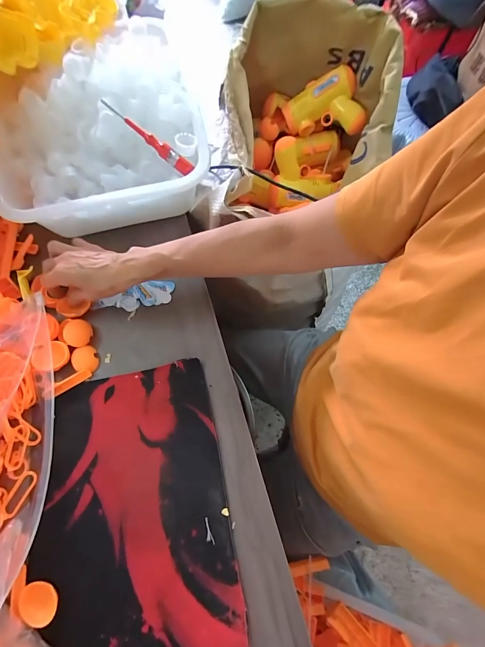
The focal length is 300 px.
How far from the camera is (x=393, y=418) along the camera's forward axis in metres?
0.23

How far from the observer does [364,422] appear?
0.857 ft

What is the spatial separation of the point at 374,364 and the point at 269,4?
64.1 cm

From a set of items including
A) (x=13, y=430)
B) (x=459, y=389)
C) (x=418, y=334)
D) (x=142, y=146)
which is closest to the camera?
(x=459, y=389)

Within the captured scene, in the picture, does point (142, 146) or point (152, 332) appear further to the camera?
point (142, 146)

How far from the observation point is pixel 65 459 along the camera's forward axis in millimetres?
358

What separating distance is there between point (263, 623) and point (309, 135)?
831 mm

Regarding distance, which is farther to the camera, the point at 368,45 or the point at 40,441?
the point at 368,45

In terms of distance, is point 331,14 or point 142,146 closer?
point 142,146

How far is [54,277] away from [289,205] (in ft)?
1.48

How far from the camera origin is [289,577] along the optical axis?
11.70 inches

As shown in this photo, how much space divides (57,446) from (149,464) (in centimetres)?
12.1

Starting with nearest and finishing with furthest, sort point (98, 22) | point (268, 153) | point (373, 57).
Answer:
point (98, 22) → point (373, 57) → point (268, 153)

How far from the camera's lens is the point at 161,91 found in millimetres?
449

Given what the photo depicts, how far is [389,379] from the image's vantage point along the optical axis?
235 mm

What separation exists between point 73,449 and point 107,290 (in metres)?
0.21

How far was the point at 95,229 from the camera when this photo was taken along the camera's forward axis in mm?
478

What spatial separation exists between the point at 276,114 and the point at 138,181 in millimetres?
431

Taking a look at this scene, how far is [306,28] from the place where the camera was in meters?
0.59

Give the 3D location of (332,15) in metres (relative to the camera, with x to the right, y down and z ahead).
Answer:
(0.155, -0.518, 0.563)

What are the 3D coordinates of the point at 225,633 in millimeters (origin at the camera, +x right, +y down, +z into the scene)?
(-18, 325, 280)

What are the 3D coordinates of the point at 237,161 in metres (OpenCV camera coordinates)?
(-0.010, -0.288, 0.576)

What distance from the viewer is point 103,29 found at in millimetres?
523
